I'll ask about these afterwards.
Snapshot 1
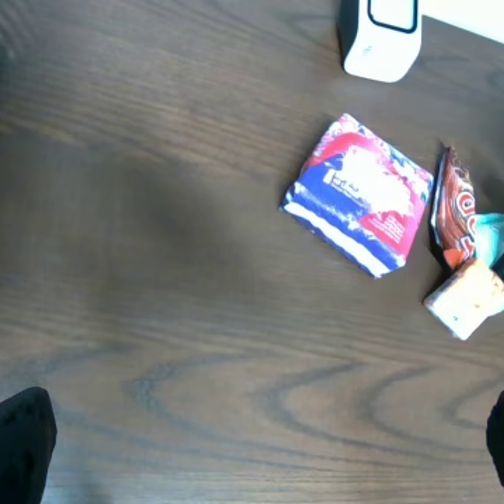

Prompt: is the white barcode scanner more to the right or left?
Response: right

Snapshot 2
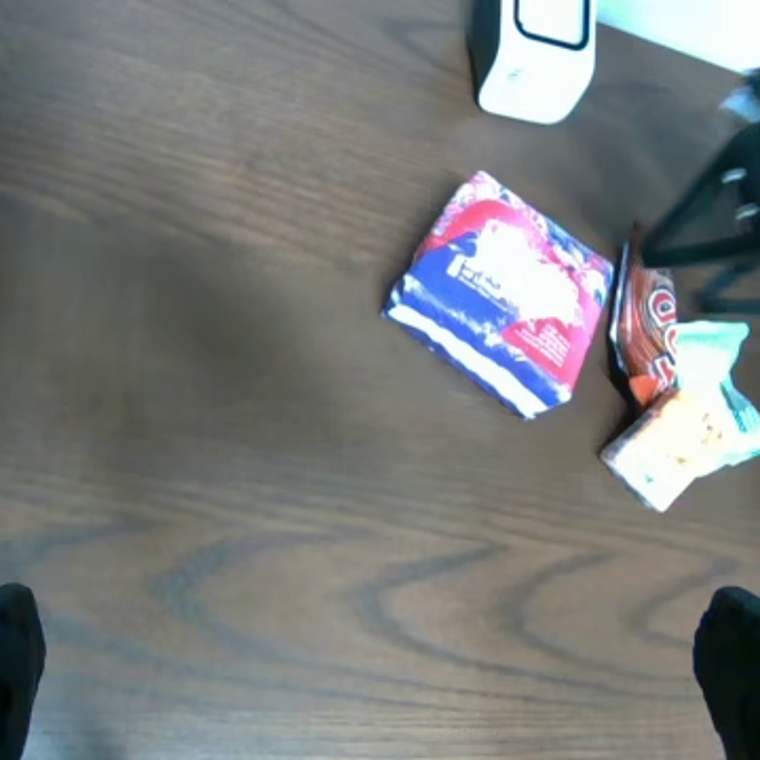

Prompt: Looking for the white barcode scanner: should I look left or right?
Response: right

